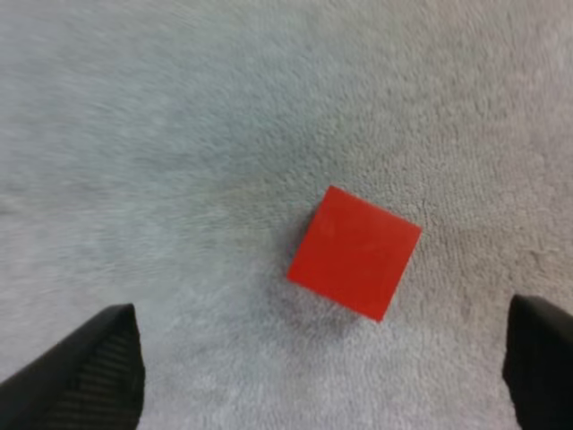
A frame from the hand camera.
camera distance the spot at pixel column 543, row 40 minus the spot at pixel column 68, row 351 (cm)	17.6
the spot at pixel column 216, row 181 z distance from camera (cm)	24.7
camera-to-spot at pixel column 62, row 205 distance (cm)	24.3
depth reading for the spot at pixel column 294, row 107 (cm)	25.3
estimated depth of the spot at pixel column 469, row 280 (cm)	24.5
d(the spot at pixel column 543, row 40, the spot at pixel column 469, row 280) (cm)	12.0
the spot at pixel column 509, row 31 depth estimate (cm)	26.1
